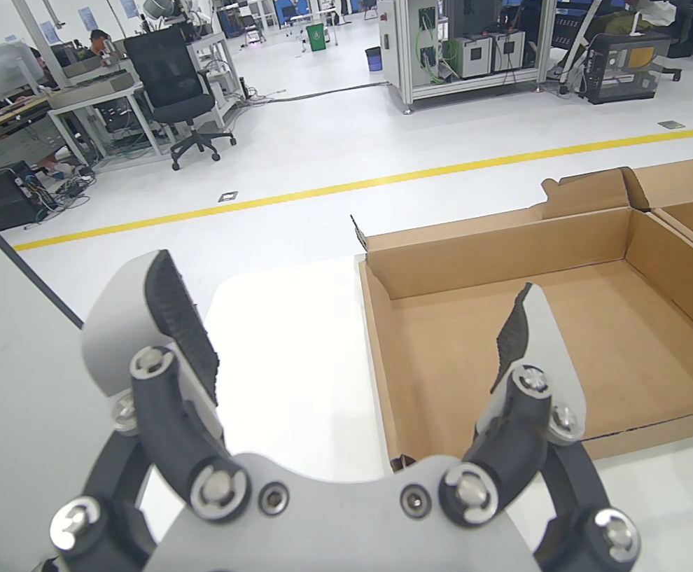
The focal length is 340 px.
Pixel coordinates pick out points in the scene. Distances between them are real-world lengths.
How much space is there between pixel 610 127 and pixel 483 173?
3.410 feet

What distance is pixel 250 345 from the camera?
40.1 centimetres

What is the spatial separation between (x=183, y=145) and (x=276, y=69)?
2.61 meters

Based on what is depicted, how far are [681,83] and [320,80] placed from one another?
3562mm

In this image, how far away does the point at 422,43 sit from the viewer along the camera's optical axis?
8.379ft

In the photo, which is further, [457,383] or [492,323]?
[492,323]

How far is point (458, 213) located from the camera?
5.606 ft

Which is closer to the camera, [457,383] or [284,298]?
[457,383]

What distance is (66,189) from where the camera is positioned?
2886 millimetres

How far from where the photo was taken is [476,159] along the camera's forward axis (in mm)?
2062

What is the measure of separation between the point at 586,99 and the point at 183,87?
3320 millimetres

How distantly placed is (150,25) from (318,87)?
1793mm

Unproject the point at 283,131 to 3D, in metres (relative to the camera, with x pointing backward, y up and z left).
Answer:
(-3.003, 1.431, 0.580)

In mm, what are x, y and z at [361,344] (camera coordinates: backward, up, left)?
(-382, -66, -17)

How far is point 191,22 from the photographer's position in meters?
2.89

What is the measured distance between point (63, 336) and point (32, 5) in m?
4.74

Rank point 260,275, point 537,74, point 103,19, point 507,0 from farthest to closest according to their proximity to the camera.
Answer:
point 103,19 > point 507,0 > point 537,74 > point 260,275

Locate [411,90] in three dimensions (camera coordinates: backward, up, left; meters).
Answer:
(-2.728, 1.657, -0.557)

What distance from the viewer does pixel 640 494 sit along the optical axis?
0.756 ft

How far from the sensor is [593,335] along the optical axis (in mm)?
328

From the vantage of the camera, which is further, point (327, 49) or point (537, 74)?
point (327, 49)

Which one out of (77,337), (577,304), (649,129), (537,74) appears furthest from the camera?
(537,74)

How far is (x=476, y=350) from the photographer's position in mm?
341
